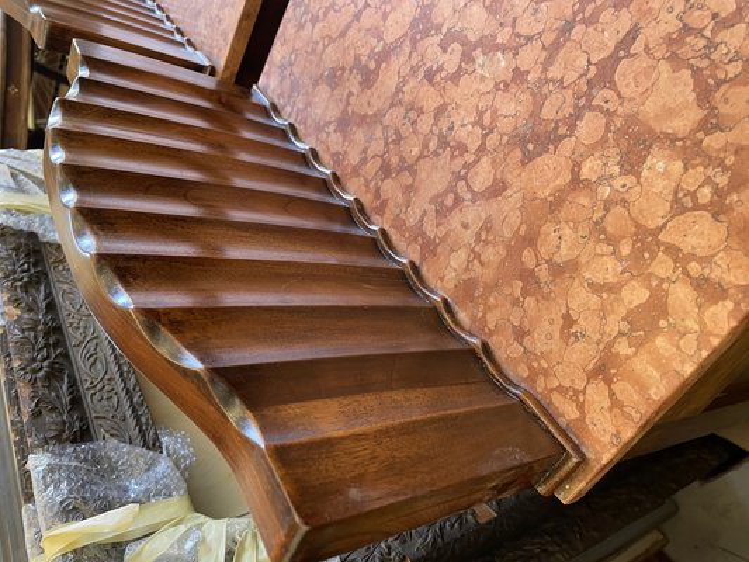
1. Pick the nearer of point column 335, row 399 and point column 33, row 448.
Point column 335, row 399 sits closer.
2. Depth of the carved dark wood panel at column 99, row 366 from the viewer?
About 118.4 cm.
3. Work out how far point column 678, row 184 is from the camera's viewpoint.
78.4 cm, roughly.
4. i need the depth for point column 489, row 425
Close to 82.6 cm.
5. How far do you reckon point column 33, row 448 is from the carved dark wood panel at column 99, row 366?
~18.1 cm
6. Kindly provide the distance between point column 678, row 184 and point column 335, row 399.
They're about 42.4 cm apart.
